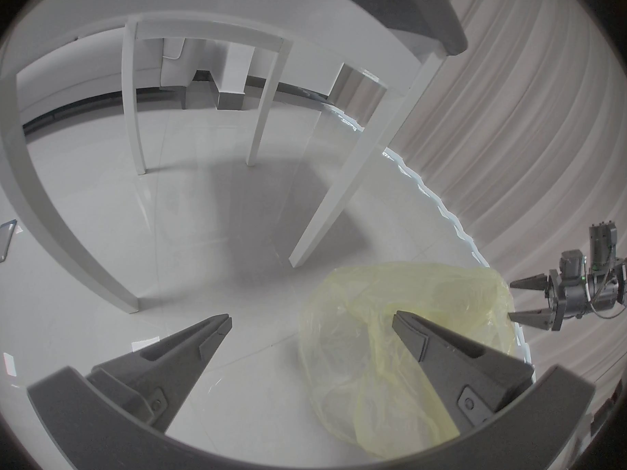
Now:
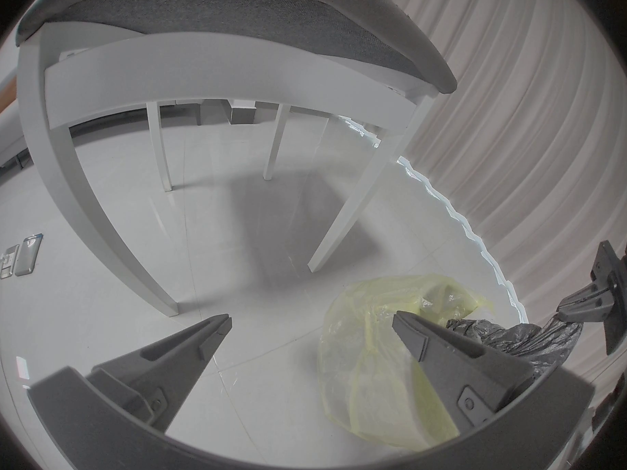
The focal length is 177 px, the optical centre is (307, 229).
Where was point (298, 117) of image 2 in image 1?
[288, 108]
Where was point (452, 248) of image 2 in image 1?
[444, 247]
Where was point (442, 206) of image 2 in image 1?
[434, 205]
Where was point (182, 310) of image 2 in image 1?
[143, 307]
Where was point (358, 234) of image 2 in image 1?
[347, 228]
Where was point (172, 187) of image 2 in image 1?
[146, 170]
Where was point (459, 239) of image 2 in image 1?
[450, 238]
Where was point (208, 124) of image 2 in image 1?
[193, 108]
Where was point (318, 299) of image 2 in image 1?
[300, 298]
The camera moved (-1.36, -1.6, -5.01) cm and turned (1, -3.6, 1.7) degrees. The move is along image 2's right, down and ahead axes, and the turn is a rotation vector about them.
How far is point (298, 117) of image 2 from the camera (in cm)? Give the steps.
In image 1: (288, 108)
Lens distortion: too large to triangulate
Depth by eye ≈ 122.5 cm
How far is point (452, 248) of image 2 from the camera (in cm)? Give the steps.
In image 1: (444, 247)
Lens distortion: too large to triangulate
Depth by eye ≈ 74.6 cm
